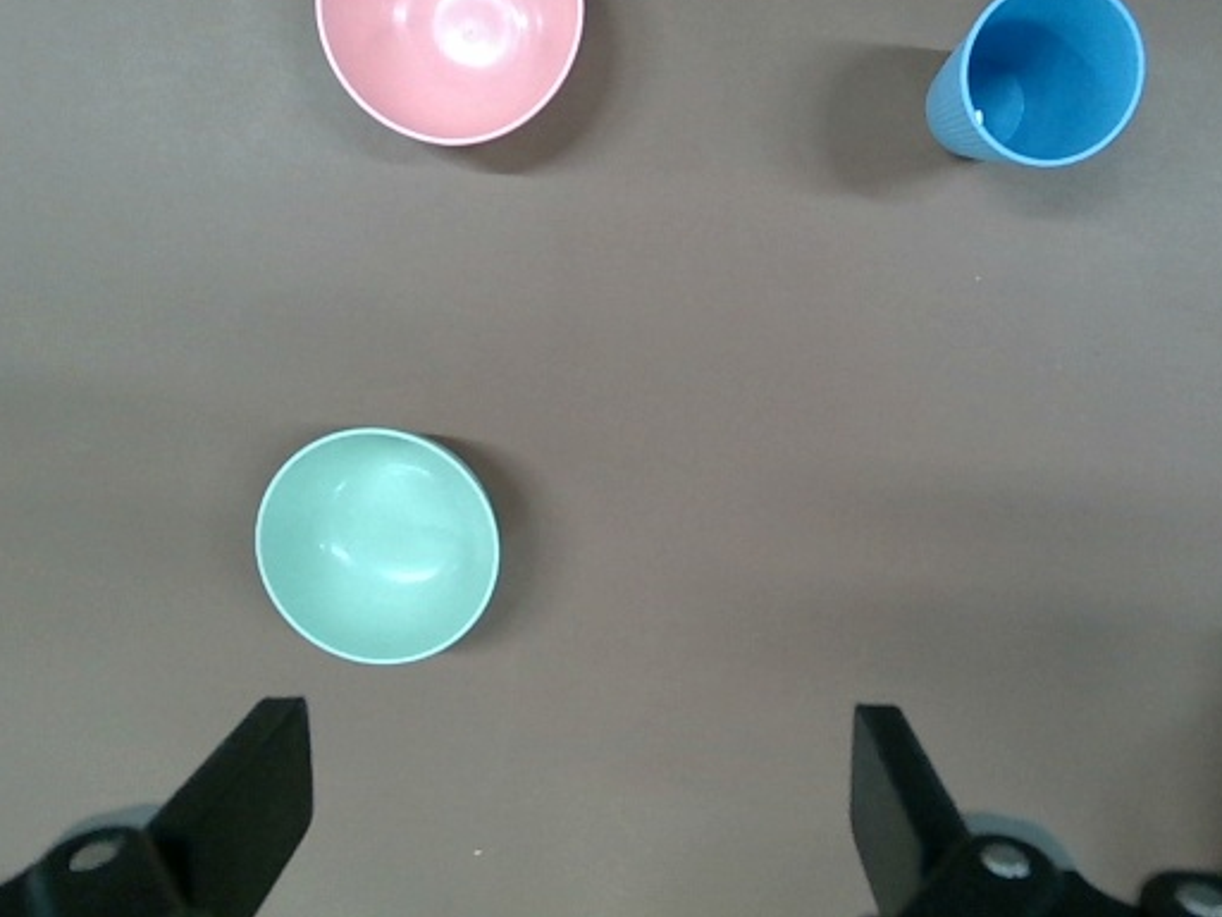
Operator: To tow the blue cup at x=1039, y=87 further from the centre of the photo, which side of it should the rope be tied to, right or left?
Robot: right
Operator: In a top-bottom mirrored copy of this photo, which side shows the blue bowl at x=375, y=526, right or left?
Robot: left
